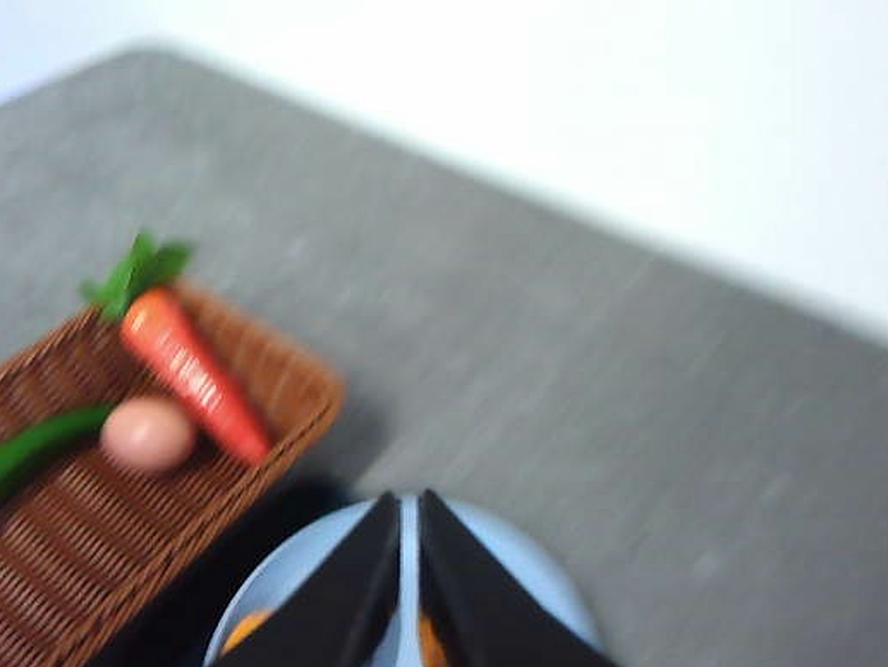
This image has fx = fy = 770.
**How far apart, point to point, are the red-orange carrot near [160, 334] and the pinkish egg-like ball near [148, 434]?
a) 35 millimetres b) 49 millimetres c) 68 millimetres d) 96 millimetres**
c

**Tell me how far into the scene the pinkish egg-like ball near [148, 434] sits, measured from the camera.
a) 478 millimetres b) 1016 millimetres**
a

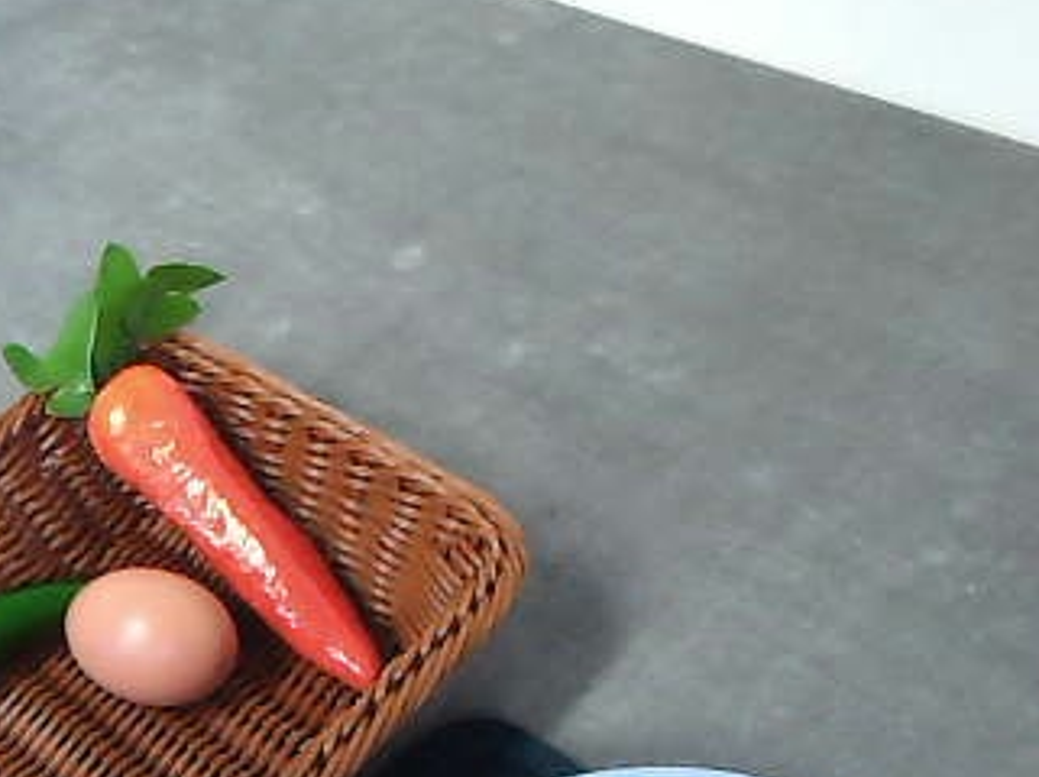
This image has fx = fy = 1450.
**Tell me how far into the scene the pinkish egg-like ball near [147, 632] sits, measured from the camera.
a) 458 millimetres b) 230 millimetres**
a

